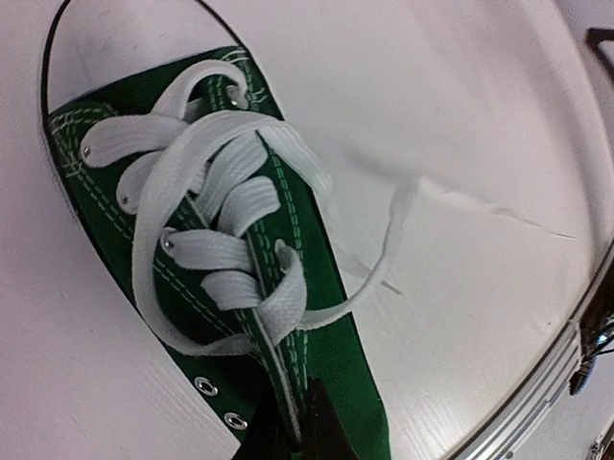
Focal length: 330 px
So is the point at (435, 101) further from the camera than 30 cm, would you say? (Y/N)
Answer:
N
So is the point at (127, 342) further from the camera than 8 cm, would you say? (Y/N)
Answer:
Y
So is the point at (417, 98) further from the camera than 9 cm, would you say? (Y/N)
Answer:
Y
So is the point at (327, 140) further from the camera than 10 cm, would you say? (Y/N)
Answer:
Y
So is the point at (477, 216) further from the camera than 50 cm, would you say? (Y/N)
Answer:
N
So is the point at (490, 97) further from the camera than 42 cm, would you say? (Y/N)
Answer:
N
